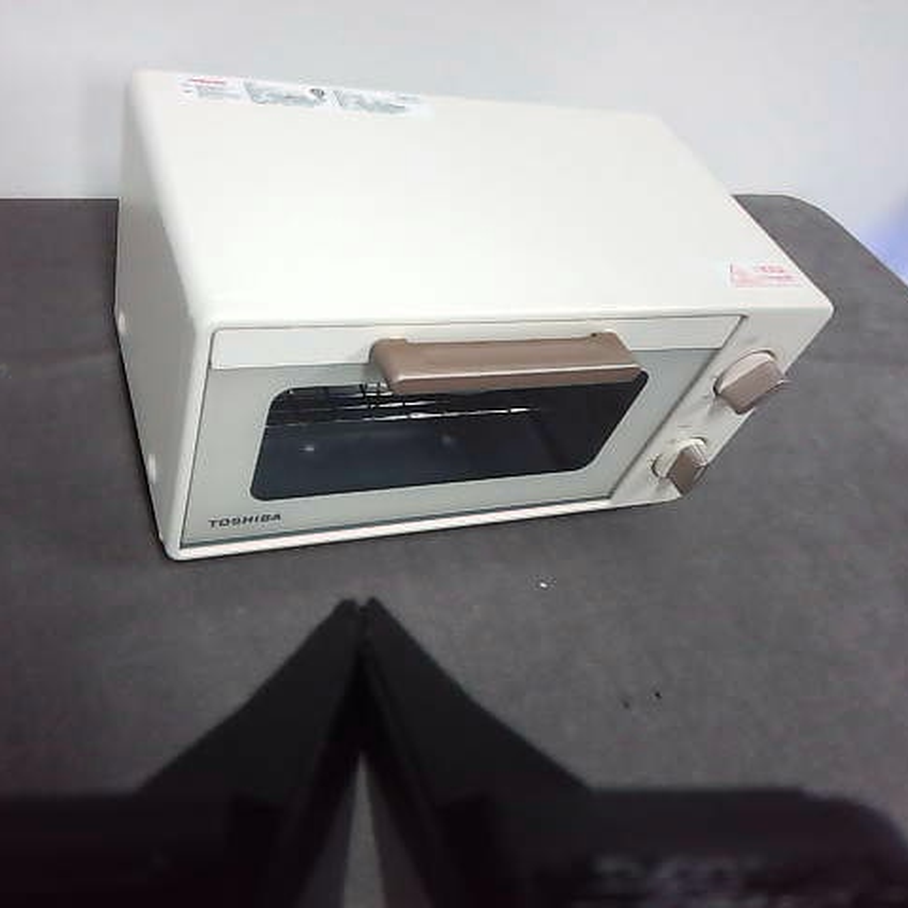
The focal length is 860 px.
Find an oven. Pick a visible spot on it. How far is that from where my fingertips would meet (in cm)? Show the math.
Where the fingertips would meet: pixel (365, 661), depth ~ 12.3 cm
Oven: pixel (439, 322), depth ~ 39.1 cm
Ahead = object depth - fingertip depth = 39.1 - 12.3 = 26.8 cm
Right of the fingertips ~ 3.6 cm
Down from the fingertips ~ -9.0 cm
Total distance = sqrt(ahead**2 + right**2 + down**2) = sqrt(26.8**2 + 3.6**2 + (-9.0)**2) = 28.5 cm
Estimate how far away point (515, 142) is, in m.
0.52
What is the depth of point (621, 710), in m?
0.52
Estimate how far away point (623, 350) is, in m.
0.43
